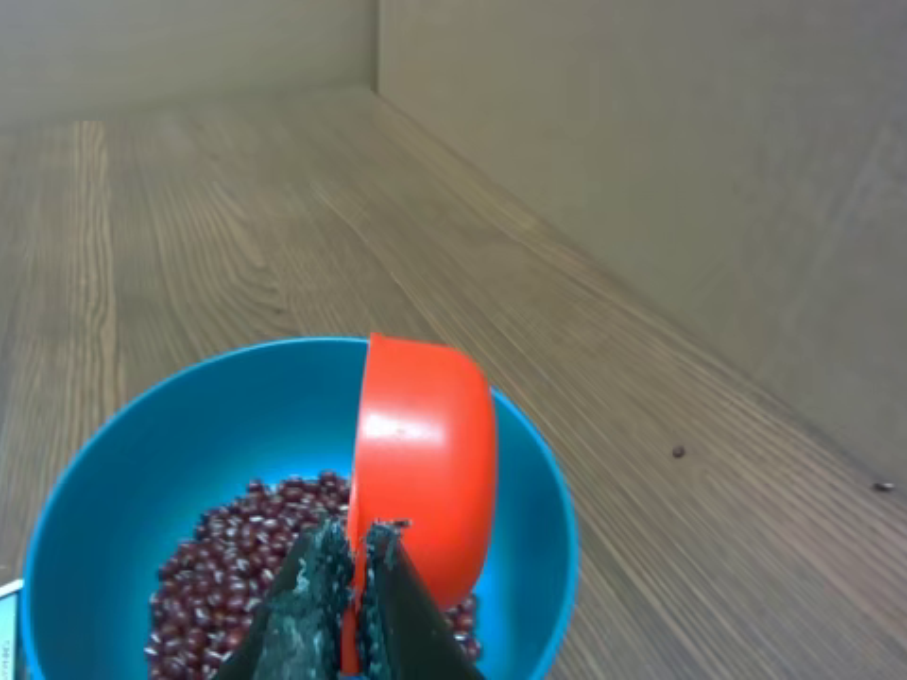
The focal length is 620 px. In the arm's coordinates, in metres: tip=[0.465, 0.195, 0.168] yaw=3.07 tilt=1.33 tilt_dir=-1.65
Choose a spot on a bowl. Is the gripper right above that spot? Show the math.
Bowl: pixel (250, 416)
Spot straight below the gripper: below the picture
Error right in the picture ≈ -0.048 m
Error up in the picture ≈ 0.135 m
Picture right, in the arm's axes = (cos(yaw), sin(yaw)) = (cos(3.07), sin(3.07)) = (-0.997, 0.072)
Picture up, in the arm's axes = (-sin(yaw), cos(yaw)) = (-0.072, -0.997)
Move = error right × picture right + error up × picture up = -0.048 × (-0.997, 0.072) + 0.135 × (-0.072, -0.997) = (0.038, -0.138) m
Goal = tip + move = (0.465, 0.195) + (0.038, -0.138) = (0.503, 0.057) m
Distance to move = √(0.038² + (-0.138)²) = 0.143 m
Lined up (within 0.02 m)? 0.143 ≥ 0.02, so no
